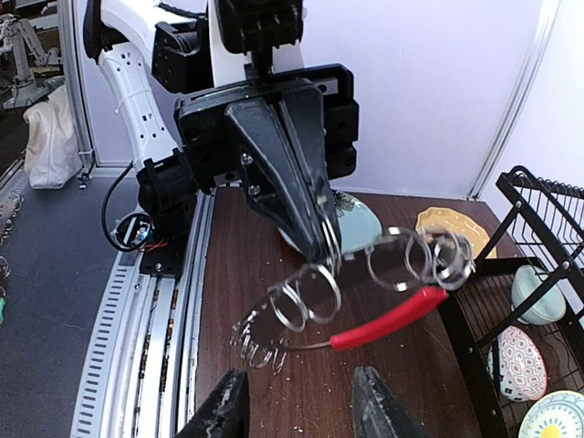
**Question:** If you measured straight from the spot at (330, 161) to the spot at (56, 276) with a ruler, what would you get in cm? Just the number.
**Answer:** 48.0

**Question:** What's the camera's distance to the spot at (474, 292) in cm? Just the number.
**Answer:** 49.7

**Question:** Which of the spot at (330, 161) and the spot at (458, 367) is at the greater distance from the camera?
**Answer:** spot at (458, 367)

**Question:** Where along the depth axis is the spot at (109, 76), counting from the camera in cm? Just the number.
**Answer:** 36.0

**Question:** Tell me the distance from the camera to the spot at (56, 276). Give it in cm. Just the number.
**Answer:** 39.4

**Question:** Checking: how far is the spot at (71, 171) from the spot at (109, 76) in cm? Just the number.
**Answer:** 31.8

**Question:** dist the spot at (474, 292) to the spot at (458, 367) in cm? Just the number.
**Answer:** 16.6

